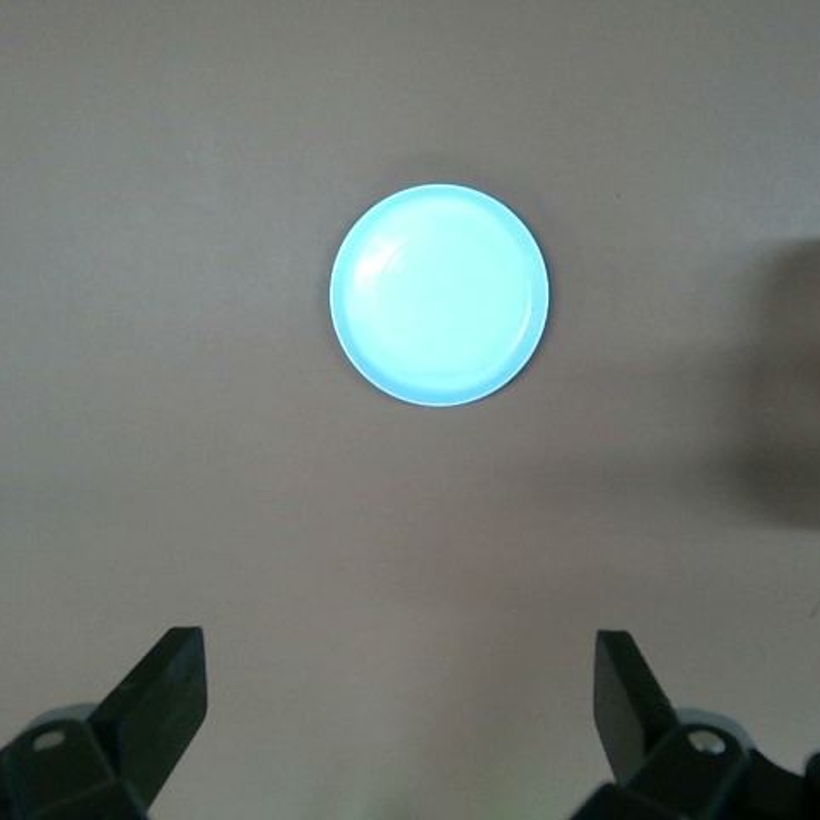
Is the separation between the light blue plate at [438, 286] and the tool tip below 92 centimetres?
yep
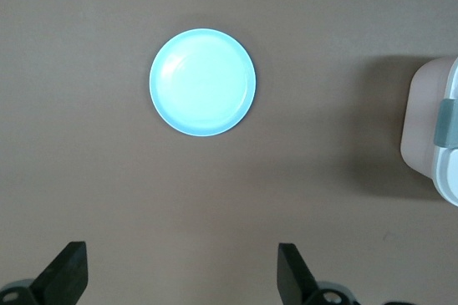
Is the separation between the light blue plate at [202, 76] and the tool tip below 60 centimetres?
yep
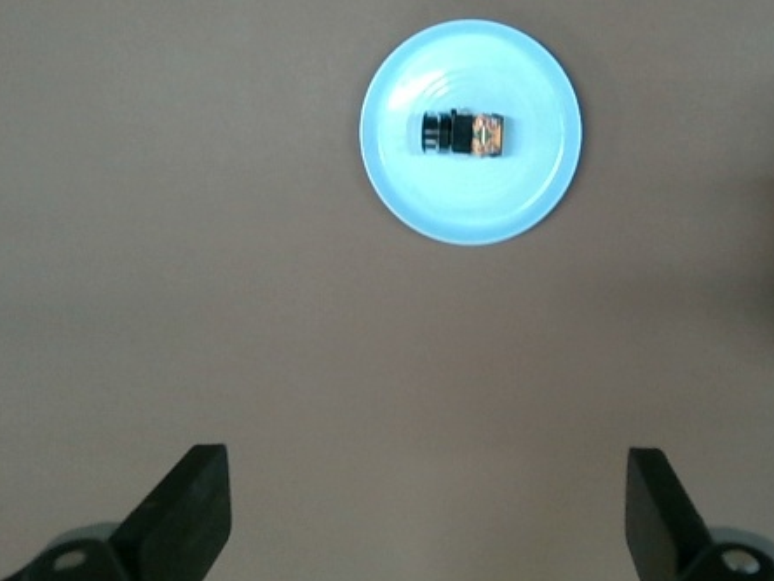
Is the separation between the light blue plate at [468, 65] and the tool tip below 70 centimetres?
yep
